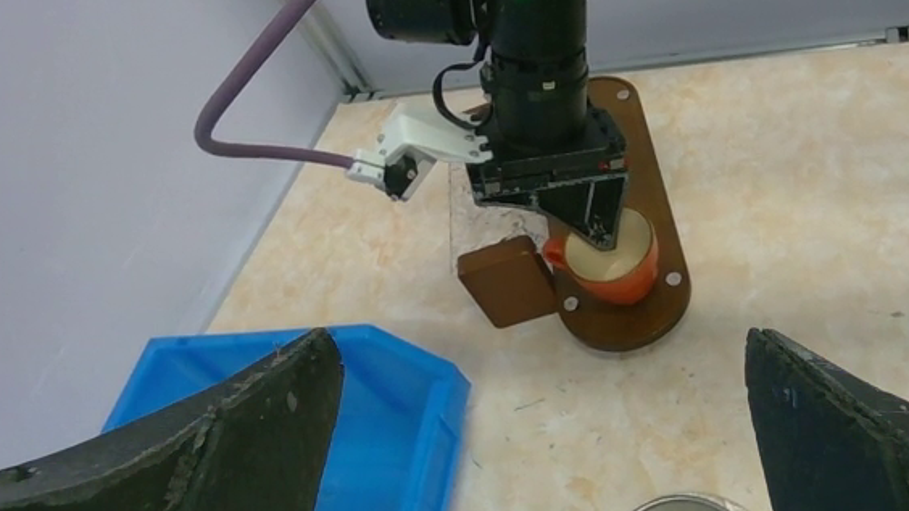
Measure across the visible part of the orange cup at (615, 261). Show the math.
Real size ~ 5.8 cm
Endpoints: (574, 278), (656, 245)
Size in the image = sqrt((656 - 574)**2 + (278 - 245)**2) = 88 px
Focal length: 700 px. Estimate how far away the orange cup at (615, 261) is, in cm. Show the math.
Depth = focal length * real size / size in the image = 700 * 5.8 / 88 = 46.1 cm
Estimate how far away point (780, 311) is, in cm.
49.1
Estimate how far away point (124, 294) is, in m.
0.66
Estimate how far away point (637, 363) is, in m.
0.51
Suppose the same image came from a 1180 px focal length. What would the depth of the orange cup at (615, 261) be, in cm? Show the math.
Depth = focal length * real size / size in the image = 1180 * 5.8 / 88 = 77.8 cm
